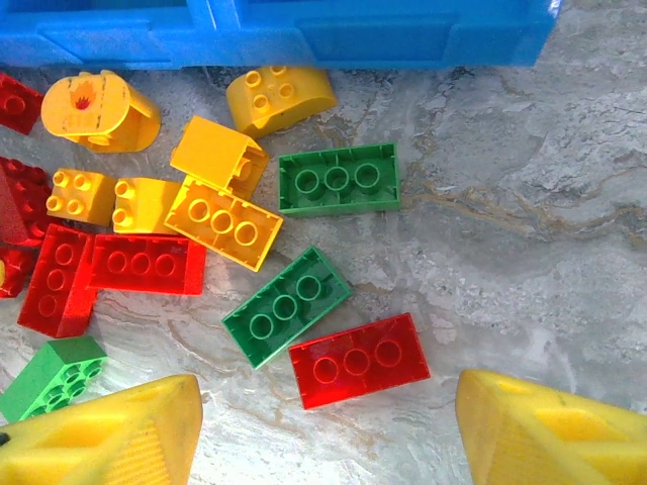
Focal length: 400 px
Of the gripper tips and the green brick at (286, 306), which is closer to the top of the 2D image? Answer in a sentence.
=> The green brick at (286, 306) is nearer the top of the 2D image than the gripper tips.
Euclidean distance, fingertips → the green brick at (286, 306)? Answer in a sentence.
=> The distance separating the green brick at (286, 306) from the fingertips is 11.9 centimetres.
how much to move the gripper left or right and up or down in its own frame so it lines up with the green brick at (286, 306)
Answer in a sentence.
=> Aligning the claw with the green brick at (286, 306) in gripper coordinates takes 2.1 centimetres to the left and 4.9 centimetres down.
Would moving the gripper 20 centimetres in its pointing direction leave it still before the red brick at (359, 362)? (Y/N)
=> N
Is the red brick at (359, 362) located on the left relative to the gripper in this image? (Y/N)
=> N
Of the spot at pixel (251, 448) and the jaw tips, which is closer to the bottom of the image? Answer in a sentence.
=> The spot at pixel (251, 448) is nearer the bottom of the image than the jaw tips.
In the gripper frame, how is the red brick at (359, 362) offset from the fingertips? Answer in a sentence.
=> Using the gripper's own axes, the move from the fingertips to the red brick at (359, 362) is 1.6 centimetres to the right, 6.4 centimetres down and 8.2 centimetres forward.
